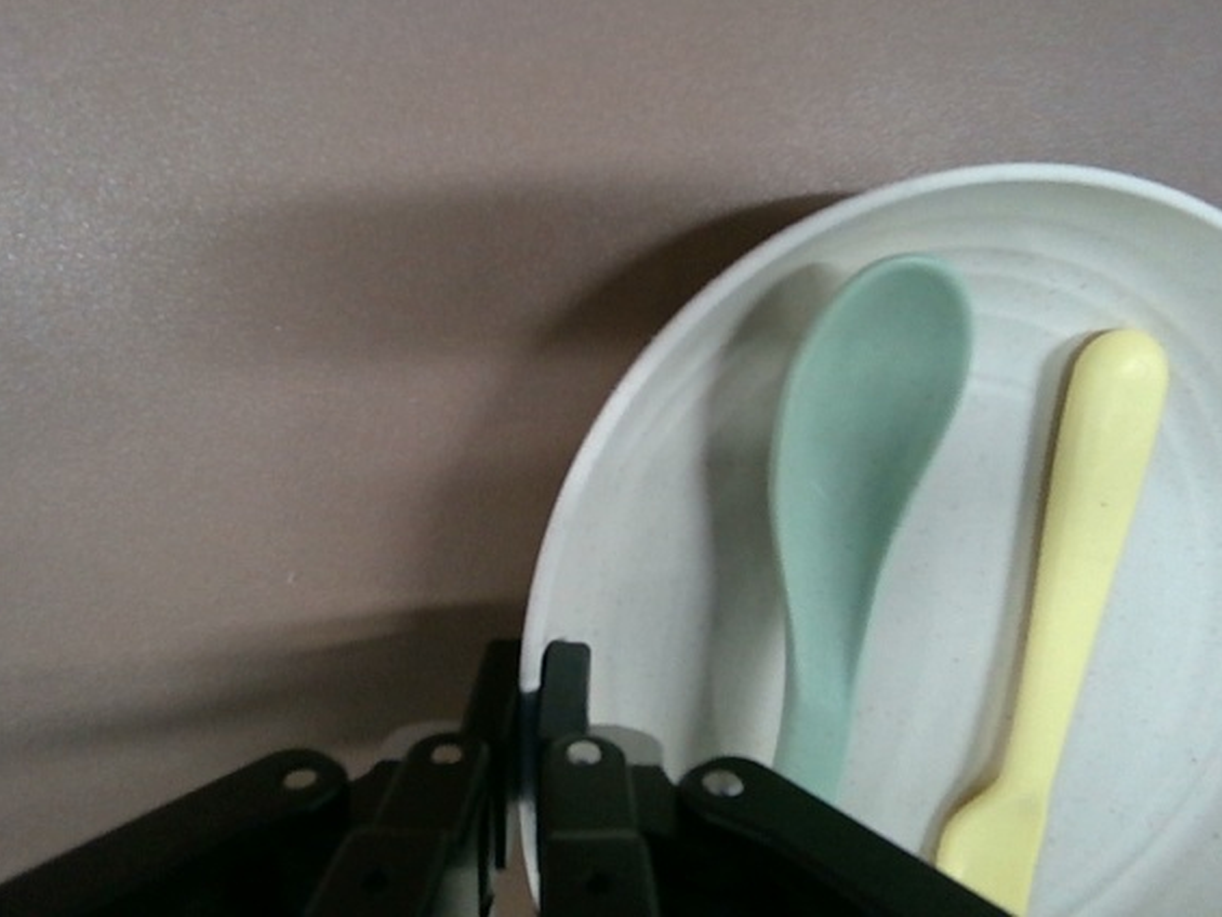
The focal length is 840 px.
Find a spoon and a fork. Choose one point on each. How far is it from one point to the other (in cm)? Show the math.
Spoon: at (864, 466), depth ~ 15.9 cm
Fork: at (1078, 595), depth ~ 17.9 cm
Difference across the image ~ 6.1 cm
Depth difference = 17.9 - 15.9 = 2.0 cm
Total distance = sqrt(difference across the image**2 + depth difference**2) = sqrt(6.1**2 + 2.0**2) = 6.4 cm
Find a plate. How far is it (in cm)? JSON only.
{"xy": [647, 530], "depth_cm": 16.4}
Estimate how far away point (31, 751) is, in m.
0.151
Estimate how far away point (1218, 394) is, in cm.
17.7
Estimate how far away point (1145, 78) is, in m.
0.178
